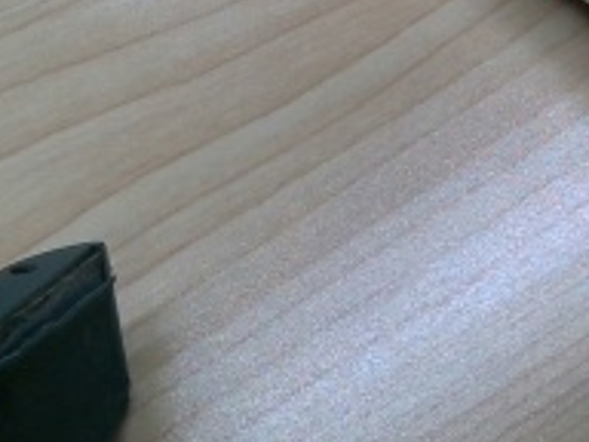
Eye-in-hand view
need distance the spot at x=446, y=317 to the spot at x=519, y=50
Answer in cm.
About 5 cm, straight-line.
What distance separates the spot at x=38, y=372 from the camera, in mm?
Somewhere near 70 mm.
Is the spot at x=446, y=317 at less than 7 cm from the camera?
no
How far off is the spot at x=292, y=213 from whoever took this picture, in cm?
Roughly 11 cm from the viewpoint.
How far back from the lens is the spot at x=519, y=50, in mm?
It's 119 mm away.
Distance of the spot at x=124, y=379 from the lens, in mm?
Around 96 mm.
